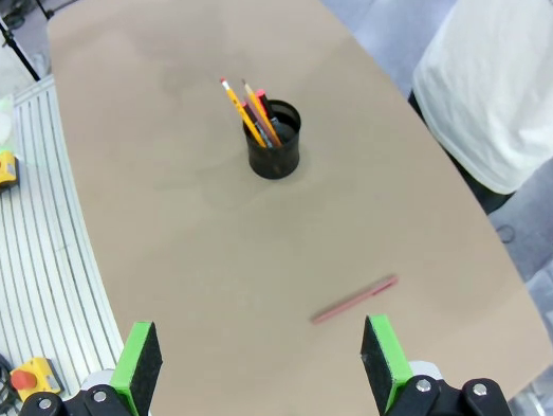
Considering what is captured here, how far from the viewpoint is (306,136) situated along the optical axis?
0.635 metres

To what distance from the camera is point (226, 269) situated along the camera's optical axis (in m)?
0.555

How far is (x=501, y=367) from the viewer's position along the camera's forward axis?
0.481m

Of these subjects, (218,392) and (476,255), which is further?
(476,255)

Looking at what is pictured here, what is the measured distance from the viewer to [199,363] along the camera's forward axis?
1.653ft

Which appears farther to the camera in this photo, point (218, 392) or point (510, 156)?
point (510, 156)

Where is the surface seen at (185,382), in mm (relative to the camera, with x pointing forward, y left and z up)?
(493, 126, -246)

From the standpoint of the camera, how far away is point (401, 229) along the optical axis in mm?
570

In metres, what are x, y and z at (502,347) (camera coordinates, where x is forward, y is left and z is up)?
(0.494, -0.351, -0.210)

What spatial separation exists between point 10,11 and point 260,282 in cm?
310.4

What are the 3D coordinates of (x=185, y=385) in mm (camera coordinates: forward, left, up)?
(491, 126, -250)

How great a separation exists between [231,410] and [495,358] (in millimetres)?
400

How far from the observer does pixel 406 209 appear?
1.907 feet

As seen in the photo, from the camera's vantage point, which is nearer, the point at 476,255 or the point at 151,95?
the point at 476,255

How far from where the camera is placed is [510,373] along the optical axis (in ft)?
1.563

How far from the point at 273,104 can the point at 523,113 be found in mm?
428

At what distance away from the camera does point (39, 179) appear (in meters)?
0.775

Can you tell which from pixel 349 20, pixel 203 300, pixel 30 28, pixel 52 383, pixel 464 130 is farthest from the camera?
pixel 30 28

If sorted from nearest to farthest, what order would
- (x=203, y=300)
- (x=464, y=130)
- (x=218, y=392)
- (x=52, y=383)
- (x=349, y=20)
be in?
(x=218, y=392), (x=203, y=300), (x=52, y=383), (x=464, y=130), (x=349, y=20)

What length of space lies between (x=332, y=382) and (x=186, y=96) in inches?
21.23

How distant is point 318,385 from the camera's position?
488mm

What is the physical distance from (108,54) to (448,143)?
745mm

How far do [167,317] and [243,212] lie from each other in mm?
195
